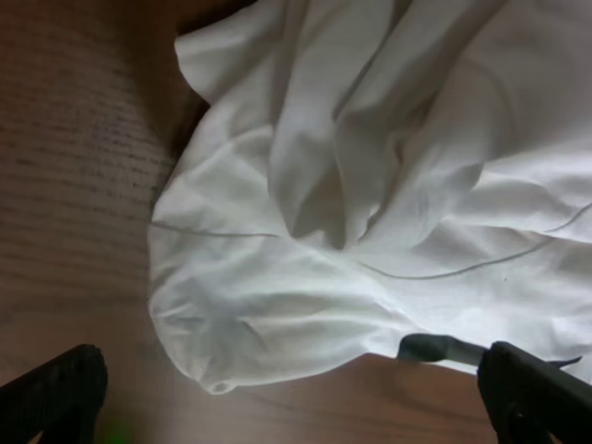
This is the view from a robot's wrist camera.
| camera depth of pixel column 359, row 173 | 0.078 m |
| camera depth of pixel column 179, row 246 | 0.116 m |
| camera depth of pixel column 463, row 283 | 0.125 m |
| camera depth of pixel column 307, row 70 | 0.080 m |
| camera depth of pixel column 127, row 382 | 0.200 m |
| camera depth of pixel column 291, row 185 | 0.082 m |
